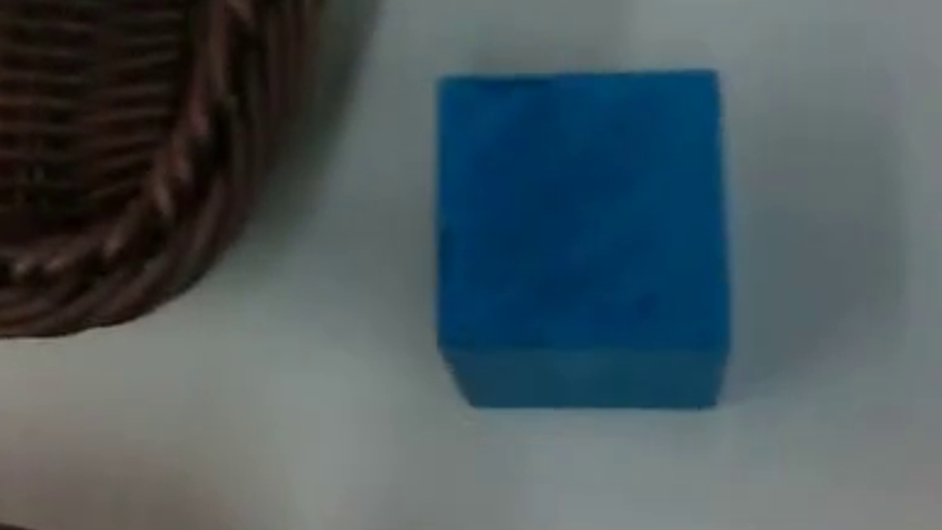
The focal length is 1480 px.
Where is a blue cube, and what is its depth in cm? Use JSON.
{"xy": [577, 238], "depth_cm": 25.0}
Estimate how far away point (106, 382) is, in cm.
30.5
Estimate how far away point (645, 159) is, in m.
0.25
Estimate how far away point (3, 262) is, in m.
0.24
